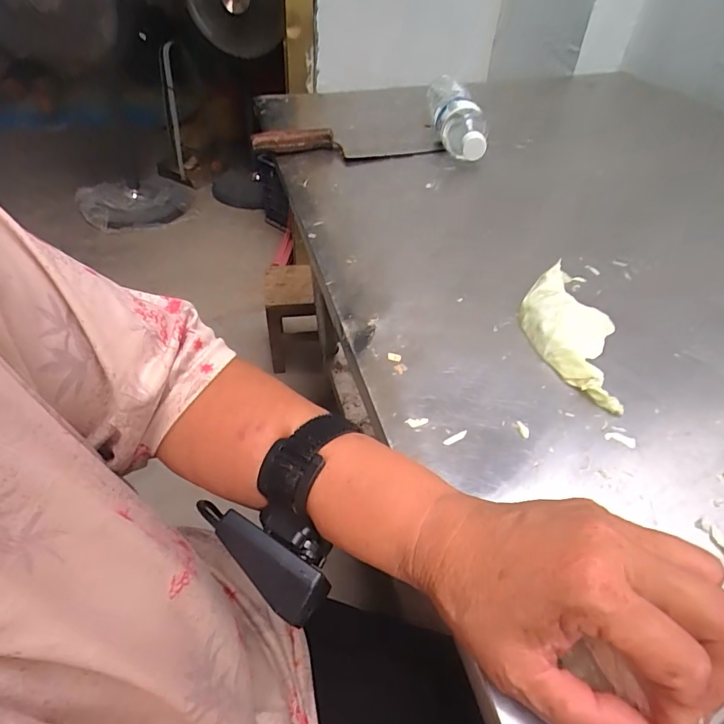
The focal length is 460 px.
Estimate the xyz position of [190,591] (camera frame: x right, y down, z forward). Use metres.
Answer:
(-0.094, 0.126, 0.253)

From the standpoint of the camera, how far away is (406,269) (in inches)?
17.77

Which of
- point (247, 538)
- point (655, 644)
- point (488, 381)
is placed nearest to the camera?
point (655, 644)

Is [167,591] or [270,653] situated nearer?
[167,591]

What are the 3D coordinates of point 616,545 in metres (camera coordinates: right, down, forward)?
(0.103, 0.074, 0.186)

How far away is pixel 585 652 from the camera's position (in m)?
0.20

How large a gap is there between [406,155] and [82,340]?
56.2 centimetres

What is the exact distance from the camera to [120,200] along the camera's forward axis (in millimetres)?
2111

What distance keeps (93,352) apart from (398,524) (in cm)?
18.5

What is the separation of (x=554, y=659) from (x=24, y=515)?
0.728 feet

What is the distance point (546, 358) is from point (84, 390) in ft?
1.05

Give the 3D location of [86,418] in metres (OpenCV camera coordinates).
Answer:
(-0.158, 0.032, 0.264)

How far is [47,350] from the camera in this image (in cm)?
23.1

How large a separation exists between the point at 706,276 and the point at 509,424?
984mm

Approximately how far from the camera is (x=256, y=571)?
255mm

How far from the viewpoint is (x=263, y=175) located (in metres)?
2.18

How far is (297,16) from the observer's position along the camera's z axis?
1.25 m

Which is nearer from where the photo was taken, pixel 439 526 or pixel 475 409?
pixel 439 526

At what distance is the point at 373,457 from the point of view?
257 millimetres

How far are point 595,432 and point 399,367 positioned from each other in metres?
0.15

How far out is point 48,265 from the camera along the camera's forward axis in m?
0.23

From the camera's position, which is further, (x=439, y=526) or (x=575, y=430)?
(x=575, y=430)

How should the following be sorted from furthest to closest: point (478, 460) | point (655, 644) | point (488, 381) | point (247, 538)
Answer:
point (488, 381) → point (478, 460) → point (247, 538) → point (655, 644)
